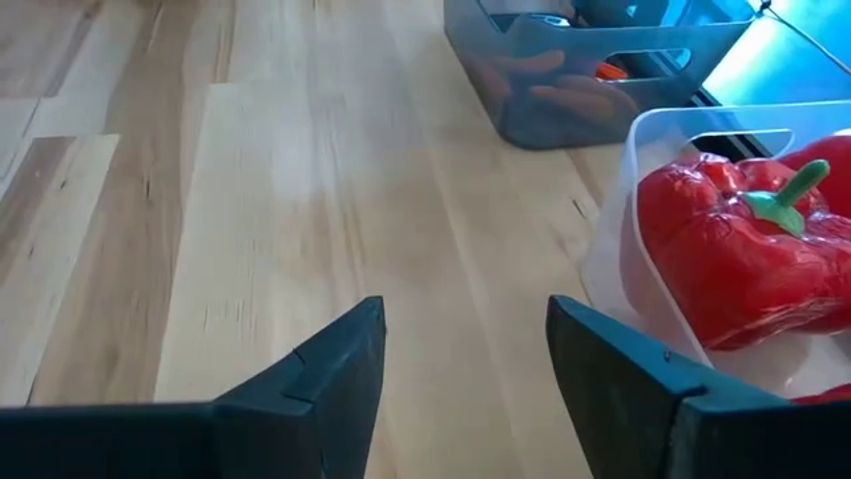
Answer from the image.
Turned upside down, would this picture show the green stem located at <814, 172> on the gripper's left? yes
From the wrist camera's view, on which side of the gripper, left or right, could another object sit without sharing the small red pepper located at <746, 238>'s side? left
